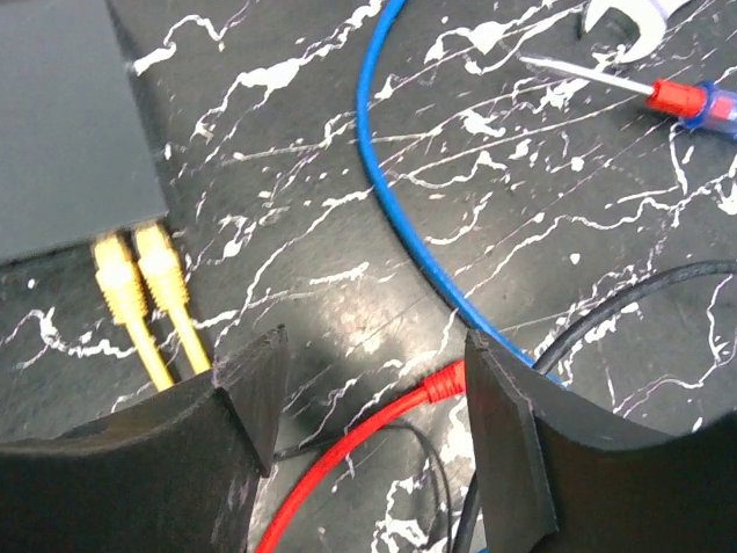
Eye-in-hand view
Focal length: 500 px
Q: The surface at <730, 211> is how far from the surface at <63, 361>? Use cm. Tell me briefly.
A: They're about 32.8 cm apart.
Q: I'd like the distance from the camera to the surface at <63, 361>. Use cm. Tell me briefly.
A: 21.4 cm from the camera.
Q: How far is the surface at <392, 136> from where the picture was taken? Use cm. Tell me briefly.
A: 24.1 cm from the camera.
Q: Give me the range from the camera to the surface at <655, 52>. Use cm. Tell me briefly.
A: Estimated at 26.2 cm.
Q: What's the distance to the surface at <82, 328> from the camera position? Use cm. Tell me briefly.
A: It's roughly 21.6 cm from the lens.
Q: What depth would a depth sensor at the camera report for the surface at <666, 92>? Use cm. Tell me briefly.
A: It's roughly 23.9 cm from the lens.
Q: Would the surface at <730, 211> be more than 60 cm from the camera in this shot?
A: No
